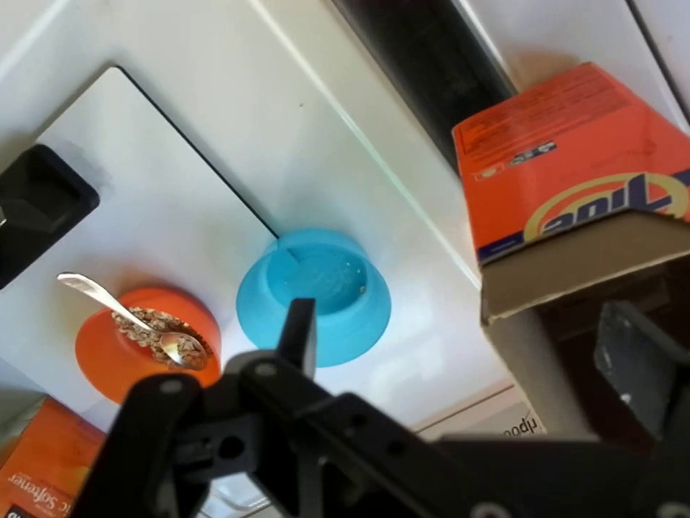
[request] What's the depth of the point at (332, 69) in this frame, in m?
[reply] By my estimate, the point at (332, 69) is 0.365 m from the camera.
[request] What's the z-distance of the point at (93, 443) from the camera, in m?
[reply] From the lens, the point at (93, 443) is about 0.546 m away.
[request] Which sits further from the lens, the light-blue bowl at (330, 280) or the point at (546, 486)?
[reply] Comparing the light-blue bowl at (330, 280) and the point at (546, 486), the more distant object is the light-blue bowl at (330, 280).
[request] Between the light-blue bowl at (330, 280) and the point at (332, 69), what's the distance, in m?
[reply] A straight line from the light-blue bowl at (330, 280) to the point at (332, 69) would be 0.174 m long.
